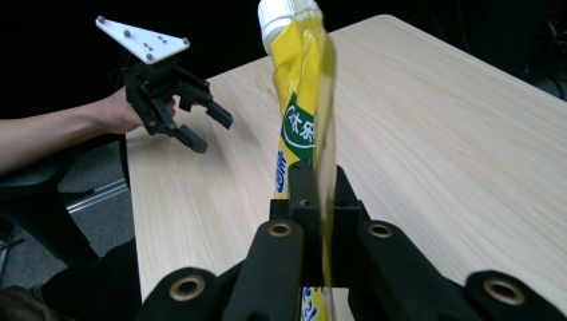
### Say which is nearer to the lens: the spot at 292,249 or the spot at 423,236.
the spot at 292,249

### Tell me the distance from the viewpoint to the spot at 361,229.
0.073 metres

### Can you tell me which is farther away, the spot at 146,35 or the spot at 371,43?
the spot at 371,43

### What is the depth value of the spot at 387,178?
0.363 metres

### What's the z-distance of the spot at 364,35 from the camera?
0.591 metres

